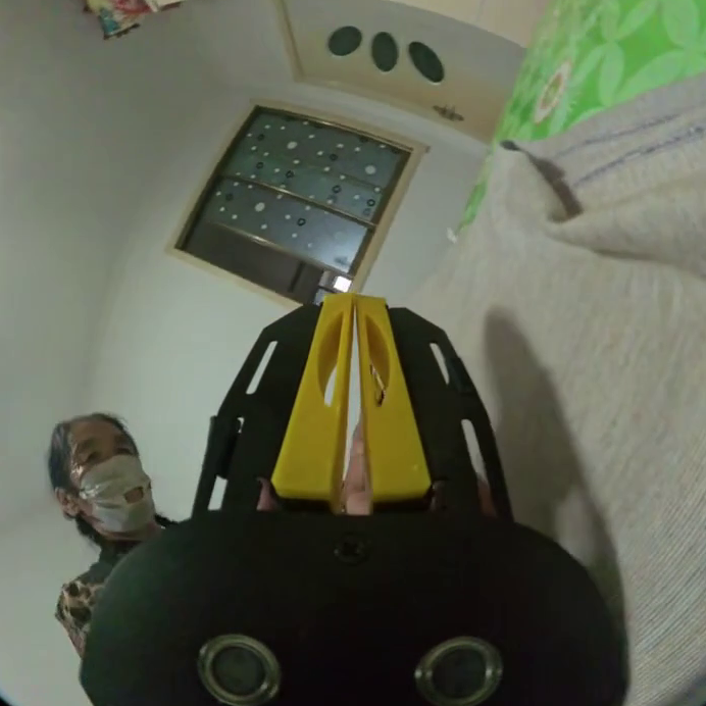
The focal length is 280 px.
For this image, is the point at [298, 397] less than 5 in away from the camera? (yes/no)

Yes.

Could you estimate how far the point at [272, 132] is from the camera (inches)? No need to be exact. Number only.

69

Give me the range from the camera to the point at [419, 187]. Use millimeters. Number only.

1745

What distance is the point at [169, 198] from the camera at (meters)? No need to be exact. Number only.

1.75

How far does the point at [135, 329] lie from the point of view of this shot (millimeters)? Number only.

1851

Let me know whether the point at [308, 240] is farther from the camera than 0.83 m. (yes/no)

Yes.

